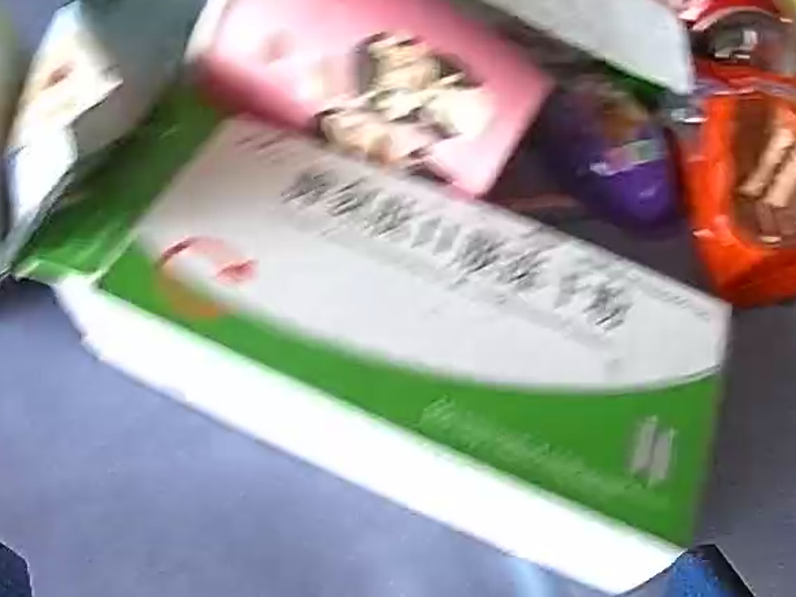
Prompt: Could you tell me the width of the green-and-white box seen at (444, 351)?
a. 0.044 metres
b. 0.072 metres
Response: b

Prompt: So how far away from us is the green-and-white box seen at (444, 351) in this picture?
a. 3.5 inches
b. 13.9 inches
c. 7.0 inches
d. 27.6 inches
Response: c

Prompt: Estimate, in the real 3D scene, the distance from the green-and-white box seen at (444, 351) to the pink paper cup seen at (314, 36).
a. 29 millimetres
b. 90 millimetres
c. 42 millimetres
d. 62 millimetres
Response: b

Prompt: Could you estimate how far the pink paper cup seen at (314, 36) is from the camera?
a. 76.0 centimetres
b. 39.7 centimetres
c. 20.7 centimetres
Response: c

